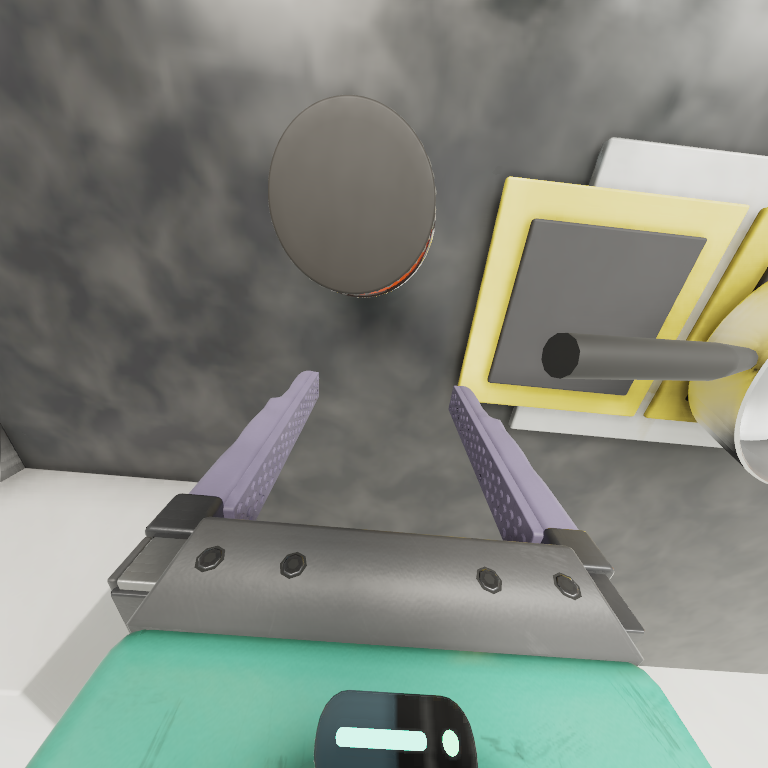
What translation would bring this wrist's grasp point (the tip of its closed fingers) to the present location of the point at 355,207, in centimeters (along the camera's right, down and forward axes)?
(-1.1, -6.5, -7.5)

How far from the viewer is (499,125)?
0.160m

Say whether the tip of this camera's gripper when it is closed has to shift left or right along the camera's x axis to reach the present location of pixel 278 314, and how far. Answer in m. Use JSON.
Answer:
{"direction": "left", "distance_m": 0.081}

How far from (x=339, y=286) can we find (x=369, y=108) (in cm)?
5.2

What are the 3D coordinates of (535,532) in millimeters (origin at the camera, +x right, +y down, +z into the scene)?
(42, 41, 75)

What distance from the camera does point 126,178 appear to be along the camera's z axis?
17.3cm

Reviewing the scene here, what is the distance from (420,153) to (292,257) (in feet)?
0.178

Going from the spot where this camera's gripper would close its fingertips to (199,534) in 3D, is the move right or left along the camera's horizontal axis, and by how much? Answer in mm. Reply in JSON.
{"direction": "left", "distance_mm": 37}

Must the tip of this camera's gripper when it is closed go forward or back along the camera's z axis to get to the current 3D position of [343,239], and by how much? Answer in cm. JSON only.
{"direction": "back", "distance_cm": 7.1}

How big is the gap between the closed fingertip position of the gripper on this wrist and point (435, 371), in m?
0.072

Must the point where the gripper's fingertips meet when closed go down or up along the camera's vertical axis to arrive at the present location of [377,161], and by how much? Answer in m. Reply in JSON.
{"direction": "up", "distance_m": 0.076}

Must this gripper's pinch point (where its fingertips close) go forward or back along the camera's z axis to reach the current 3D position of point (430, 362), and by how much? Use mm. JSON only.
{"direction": "forward", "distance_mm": 54}

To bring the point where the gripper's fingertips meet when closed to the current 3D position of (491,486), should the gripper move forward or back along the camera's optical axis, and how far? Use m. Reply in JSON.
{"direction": "back", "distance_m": 0.065}

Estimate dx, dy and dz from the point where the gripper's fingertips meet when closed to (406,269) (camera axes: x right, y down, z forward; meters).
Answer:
(0.007, -0.047, -0.067)

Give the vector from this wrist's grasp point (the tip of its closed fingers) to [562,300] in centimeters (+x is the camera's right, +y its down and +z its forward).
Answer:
(11.9, -6.0, 1.5)

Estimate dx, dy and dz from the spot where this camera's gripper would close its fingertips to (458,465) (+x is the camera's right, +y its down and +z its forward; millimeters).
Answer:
(72, 75, 97)

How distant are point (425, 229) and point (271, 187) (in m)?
0.054

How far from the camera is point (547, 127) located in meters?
0.161

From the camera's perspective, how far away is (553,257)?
173 millimetres

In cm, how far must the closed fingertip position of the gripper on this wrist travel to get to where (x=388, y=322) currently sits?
6.6
